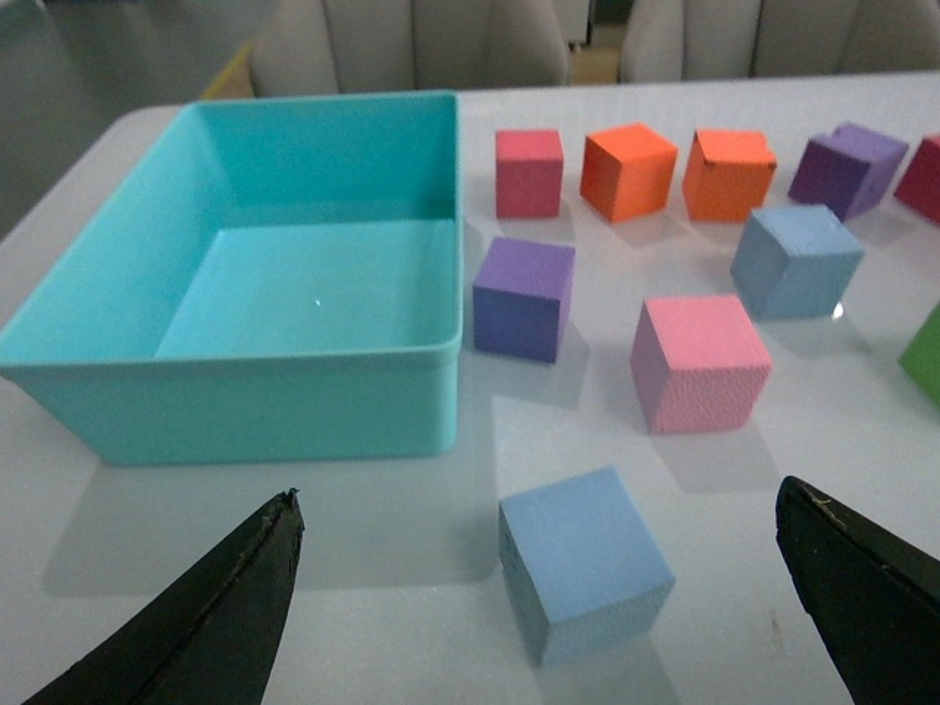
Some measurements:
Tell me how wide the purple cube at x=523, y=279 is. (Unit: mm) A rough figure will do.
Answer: 61
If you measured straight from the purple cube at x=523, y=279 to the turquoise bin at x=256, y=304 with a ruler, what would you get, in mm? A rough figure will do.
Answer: 222
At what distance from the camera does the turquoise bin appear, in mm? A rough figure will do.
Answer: 464
